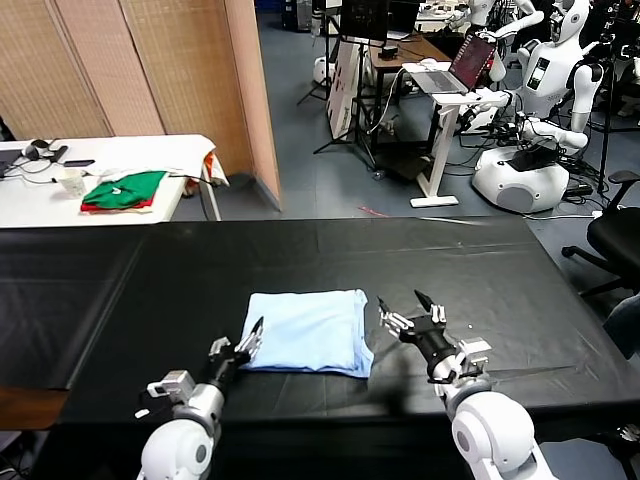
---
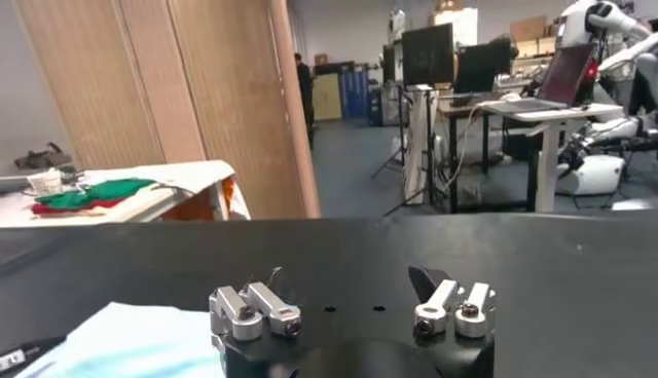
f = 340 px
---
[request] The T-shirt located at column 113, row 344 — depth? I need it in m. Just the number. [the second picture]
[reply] 0.36
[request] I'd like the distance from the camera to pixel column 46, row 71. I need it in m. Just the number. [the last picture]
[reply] 1.94
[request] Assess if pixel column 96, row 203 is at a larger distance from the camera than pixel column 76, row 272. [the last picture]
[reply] Yes.
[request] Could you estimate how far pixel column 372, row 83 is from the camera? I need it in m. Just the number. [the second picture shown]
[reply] 6.31
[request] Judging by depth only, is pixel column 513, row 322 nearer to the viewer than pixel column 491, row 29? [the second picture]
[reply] Yes.
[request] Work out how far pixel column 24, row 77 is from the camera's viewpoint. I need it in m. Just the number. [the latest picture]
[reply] 3.01
